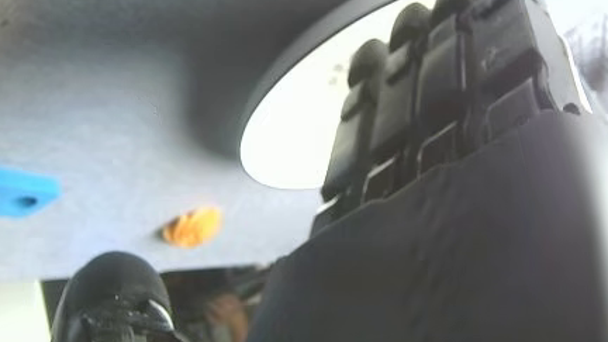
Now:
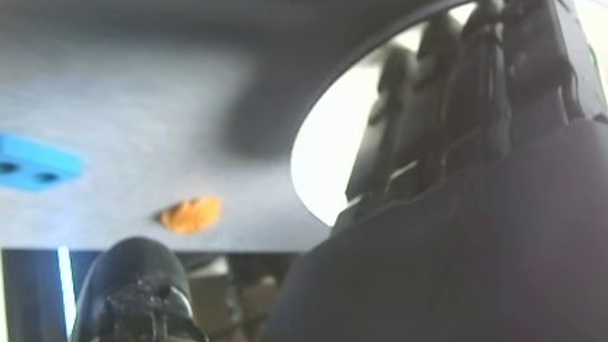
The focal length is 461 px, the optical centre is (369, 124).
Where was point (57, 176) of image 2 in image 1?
[35, 199]
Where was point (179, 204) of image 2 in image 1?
[177, 218]
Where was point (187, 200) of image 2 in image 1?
[184, 213]
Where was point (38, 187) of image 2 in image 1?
[22, 213]
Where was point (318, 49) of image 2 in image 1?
[253, 42]
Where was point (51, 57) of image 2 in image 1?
out of view
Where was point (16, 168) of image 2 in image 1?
out of view
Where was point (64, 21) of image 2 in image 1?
out of view
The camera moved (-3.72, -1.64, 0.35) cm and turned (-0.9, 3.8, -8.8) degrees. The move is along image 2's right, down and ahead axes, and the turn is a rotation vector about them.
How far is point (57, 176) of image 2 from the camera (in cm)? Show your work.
In image 1: (35, 199)
Lens distortion: small
With the camera's turn undone = (35, 199) rotated by (0.9, -3.8, 8.8) degrees = (-21, 138)
Shift in x = -21 - 57 = -78 px
Pixels from centre = -21 - 369 = -390 px
Depth = (focal length · move right - pixels from centre · move ahead) / shift = (461 · (-3.72) - (-390) · 0.35) / (-78) = (-1714.92 - (-136.5)) / (-78) = -1578.42 / (-78) = 20.2 cm
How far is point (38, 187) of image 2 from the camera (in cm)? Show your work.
In image 1: (22, 213)
Lens distortion: small
With the camera's turn undone = (22, 213) rotated by (0.9, -3.8, 8.8) degrees = (-37, 151)
Shift in x = -37 - 38 = -75 px
Pixels from centre = -37 - 369 = -406 px
Depth = (focal length · move right - pixels from centre · move ahead) / shift = (461 · (-3.72) - (-406) · 0.35) / (-75) = (-1714.92 - (-142.1)) / (-75) = -1572.82 / (-75) = 21.0 cm
